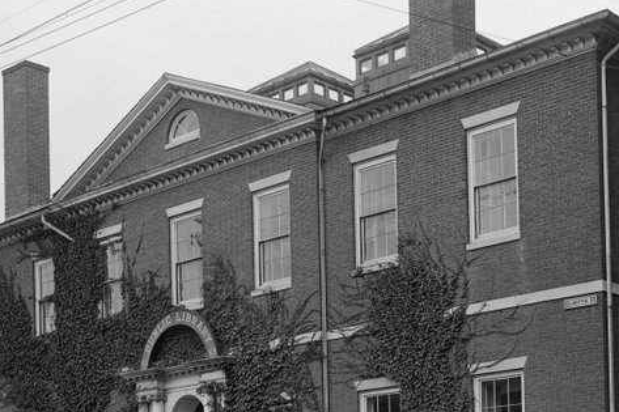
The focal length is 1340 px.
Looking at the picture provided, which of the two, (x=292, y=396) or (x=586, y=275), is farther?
(x=292, y=396)

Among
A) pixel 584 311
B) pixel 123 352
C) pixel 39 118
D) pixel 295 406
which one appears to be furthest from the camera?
pixel 39 118

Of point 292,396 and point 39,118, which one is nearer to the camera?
point 292,396

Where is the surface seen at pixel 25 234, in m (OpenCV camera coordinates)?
(-6.94, 0.72, 33.68)

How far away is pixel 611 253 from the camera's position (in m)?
20.9

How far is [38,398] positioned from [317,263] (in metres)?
10.1

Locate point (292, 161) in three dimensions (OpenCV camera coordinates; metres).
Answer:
(-0.33, -0.87, 26.60)

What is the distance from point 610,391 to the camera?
2035 centimetres

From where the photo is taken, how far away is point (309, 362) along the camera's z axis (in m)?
25.4

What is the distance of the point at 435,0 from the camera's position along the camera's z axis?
80.6 ft

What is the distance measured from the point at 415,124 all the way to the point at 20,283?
13.8 meters

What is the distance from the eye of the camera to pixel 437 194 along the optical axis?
23489 millimetres

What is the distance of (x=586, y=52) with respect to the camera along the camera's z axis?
21212 millimetres

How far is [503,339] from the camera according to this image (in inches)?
865

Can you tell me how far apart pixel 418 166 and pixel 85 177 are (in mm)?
11036

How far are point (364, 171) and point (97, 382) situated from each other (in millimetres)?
9161

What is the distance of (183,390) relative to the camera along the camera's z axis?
28.0 metres

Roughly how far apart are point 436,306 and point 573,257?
9.76ft

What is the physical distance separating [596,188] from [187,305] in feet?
35.1

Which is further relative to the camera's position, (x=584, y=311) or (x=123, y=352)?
(x=123, y=352)

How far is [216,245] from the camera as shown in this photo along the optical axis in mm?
28103

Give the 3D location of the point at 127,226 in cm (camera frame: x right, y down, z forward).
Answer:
(-408, 48, 3070)

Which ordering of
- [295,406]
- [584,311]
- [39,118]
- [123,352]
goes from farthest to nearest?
[39,118]
[123,352]
[295,406]
[584,311]
